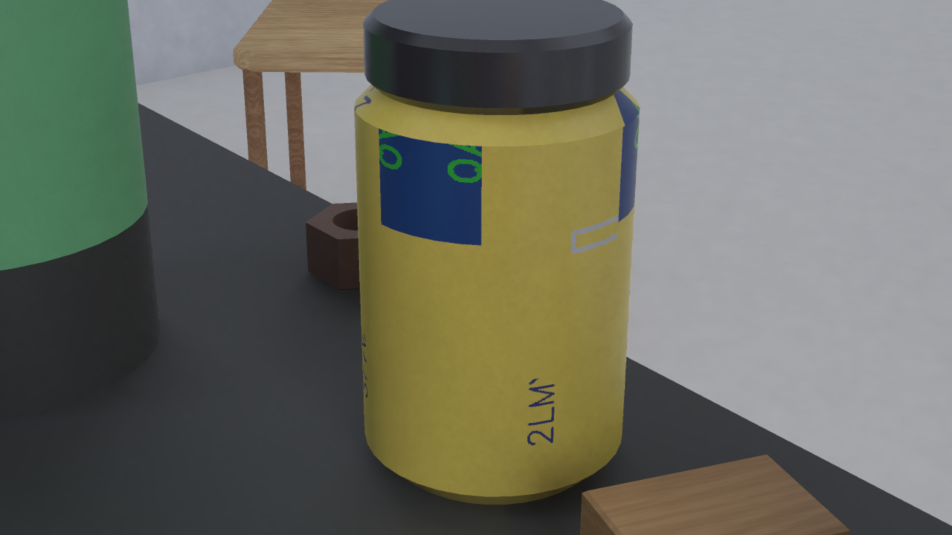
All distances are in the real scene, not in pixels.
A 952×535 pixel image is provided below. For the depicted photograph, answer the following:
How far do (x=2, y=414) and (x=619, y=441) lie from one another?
0.15 metres

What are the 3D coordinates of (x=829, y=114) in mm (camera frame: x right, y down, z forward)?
(879, -382, 3224)

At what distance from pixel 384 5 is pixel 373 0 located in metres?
1.97

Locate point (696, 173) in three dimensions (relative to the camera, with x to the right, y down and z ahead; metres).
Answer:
(0.476, -0.203, 2.797)

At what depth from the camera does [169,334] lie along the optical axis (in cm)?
37.3

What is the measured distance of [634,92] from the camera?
3403mm

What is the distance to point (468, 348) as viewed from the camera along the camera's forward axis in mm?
271

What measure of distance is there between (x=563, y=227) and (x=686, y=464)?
79 millimetres

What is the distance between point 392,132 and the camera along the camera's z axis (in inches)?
10.28

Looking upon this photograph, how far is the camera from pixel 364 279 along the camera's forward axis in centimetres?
28.6

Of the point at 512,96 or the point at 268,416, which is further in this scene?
the point at 268,416

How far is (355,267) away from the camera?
400 mm

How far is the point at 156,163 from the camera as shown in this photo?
0.52 m

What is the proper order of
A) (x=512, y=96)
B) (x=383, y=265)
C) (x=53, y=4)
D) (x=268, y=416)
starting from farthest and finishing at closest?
(x=268, y=416), (x=53, y=4), (x=383, y=265), (x=512, y=96)

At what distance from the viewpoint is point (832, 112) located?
3237 millimetres

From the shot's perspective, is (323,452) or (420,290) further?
(323,452)

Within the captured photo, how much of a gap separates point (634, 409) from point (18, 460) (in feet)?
0.50
